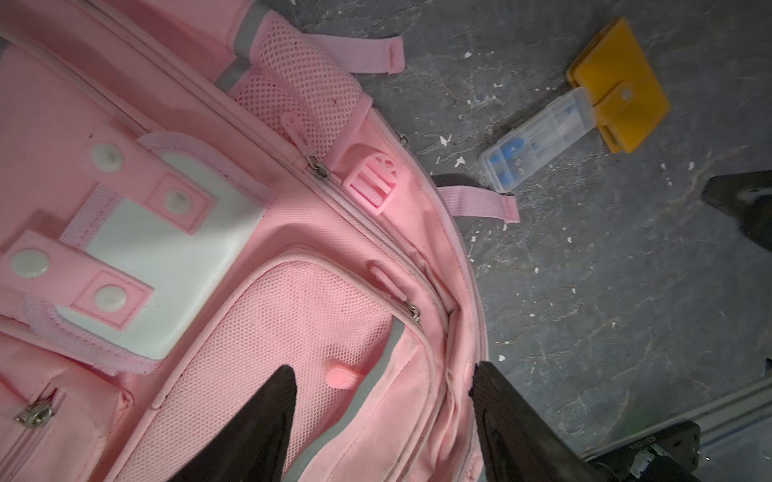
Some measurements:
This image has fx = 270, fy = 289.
Q1. how far r the fingers from the yellow wallet at (612, 71)
A1. 34.9 centimetres

Q2. How far apart sideways are the gripper tips and the pink strap at (465, 199), and in what direction?
A2. 7.6 centimetres right

Q3. How big a vertical shift, in the end effector's frame, aims the gripper at the zip slider at (293, 126)?
A3. 6.6 centimetres up

Q4. Before grasping the zip slider at (293, 126), should you move the gripper right? Write 1 for yes and 0 for no.
A4. 0

Q5. remaining gripper advance to the pink strap at (465, 199)?
A5. 17.2 centimetres

Q6. Ignoring left-right and up-down, how far ahead of the fingers along the gripper's axis is the zip slider at (293, 126)?
A6. 12.0 centimetres

